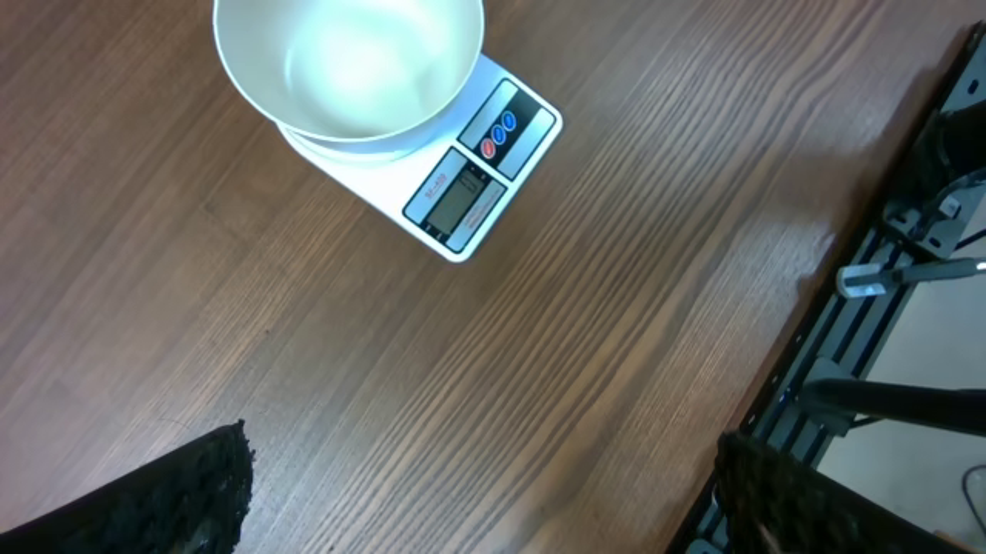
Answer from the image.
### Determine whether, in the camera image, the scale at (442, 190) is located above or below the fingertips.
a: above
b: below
a

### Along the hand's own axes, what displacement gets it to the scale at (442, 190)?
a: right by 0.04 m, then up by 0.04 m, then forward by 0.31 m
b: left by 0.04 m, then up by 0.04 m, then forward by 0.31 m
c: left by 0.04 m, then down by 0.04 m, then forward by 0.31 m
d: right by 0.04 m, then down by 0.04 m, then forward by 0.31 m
c

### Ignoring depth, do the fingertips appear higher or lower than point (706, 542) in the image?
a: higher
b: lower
a

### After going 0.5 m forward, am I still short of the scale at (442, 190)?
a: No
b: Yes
a

